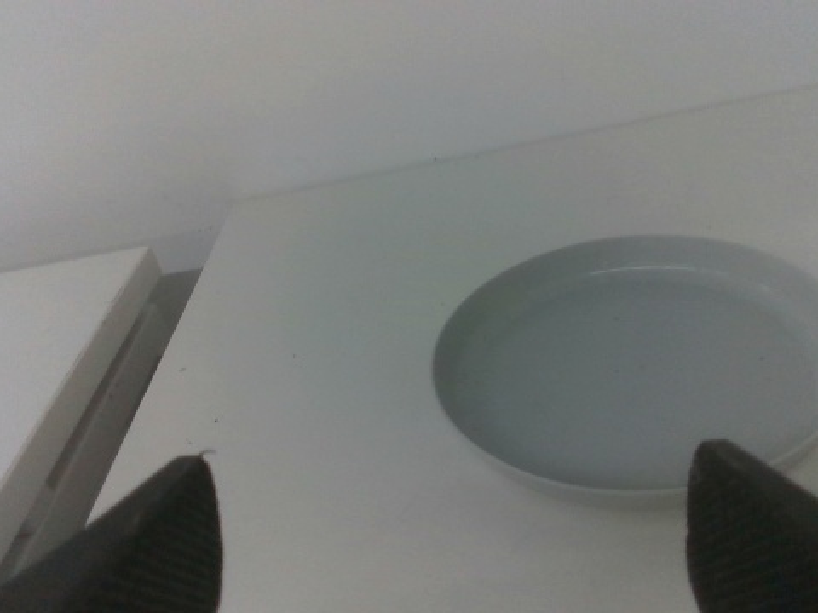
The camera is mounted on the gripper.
[request] How far away along the pointing direction is the grey-blue bowl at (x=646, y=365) from the gripper fingertips?
[reply] 23.2 centimeters.
[request] Lateral shift needed to align the end effector with the grey-blue bowl?
[reply] Right by 9.9 centimeters.
